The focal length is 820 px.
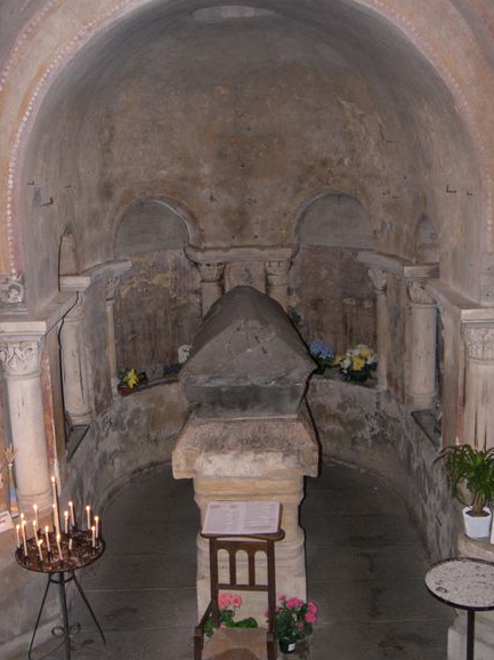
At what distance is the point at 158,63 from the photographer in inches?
365

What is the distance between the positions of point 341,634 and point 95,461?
370 centimetres

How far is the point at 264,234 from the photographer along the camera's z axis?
10.6m

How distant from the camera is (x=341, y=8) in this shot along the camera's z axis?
696cm

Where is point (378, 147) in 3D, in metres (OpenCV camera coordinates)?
(1.51, -2.10, 9.38)

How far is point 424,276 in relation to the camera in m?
8.51

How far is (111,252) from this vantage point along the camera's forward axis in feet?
31.9

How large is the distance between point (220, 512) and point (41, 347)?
2020 millimetres

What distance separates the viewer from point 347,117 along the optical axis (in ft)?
31.6

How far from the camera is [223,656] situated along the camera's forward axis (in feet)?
20.1

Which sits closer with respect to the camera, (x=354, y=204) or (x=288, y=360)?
(x=288, y=360)

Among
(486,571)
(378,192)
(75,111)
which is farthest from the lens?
(378,192)

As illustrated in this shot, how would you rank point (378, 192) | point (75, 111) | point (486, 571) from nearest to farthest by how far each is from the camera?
point (486, 571), point (75, 111), point (378, 192)

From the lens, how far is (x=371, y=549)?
8.47 metres

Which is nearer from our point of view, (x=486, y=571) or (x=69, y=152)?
(x=486, y=571)

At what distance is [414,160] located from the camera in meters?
8.39

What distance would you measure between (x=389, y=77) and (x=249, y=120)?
2594 millimetres

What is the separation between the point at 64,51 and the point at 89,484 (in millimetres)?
4703

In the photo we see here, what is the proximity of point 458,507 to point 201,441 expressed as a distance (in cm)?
240

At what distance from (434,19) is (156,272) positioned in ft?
18.1

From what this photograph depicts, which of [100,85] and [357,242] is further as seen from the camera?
[357,242]

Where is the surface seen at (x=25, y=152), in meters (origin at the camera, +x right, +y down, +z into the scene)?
(-1.76, -1.41, 6.52)

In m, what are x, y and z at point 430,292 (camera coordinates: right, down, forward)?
(1.81, -0.37, 8.04)
